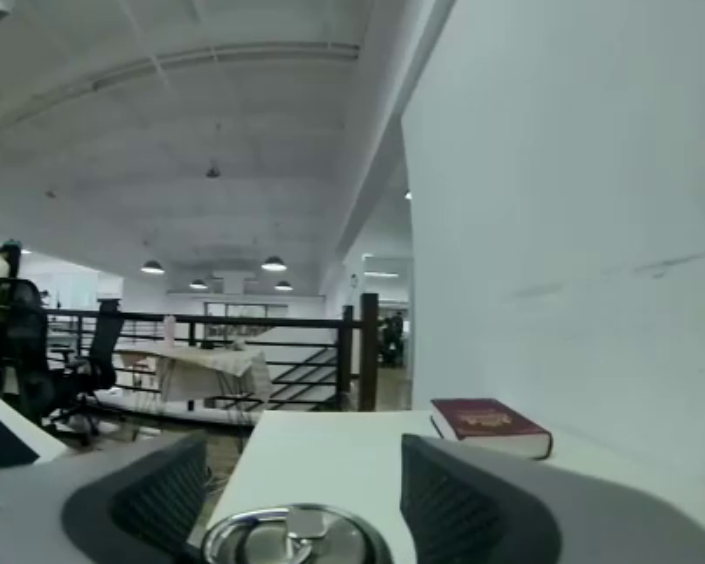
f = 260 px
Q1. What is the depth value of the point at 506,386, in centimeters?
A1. The depth is 62.7 centimeters.

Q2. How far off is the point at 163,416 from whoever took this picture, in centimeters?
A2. It's roughly 184.6 centimeters from the lens.

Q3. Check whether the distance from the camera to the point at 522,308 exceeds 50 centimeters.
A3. Yep

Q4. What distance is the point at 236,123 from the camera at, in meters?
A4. Somewhere near 3.088 meters.

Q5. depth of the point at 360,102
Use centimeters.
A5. I'd say 230.2 centimeters.

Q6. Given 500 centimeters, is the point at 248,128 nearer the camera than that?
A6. Yep

